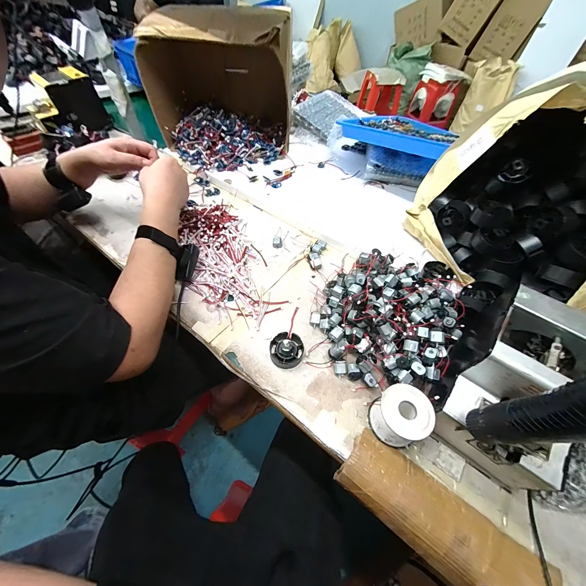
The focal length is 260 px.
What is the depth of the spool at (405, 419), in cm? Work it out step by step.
Opposite edges: (367, 415), (435, 415)
Actual size ≈ 9.0 cm
Size in pixels = 435 - 367 = 68 px
Depth = focal length * actual size / size in pixels = 260 * 9.0 / 68 = 34.4 cm
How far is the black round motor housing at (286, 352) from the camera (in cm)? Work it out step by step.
Opposite edges: (286, 332), (286, 369)
Actual size ≈ 5.9 cm
Size in pixels = 369 - 332 = 37 px
Depth = focal length * actual size / size in pixels = 260 * 5.9 / 37 = 41.5 cm
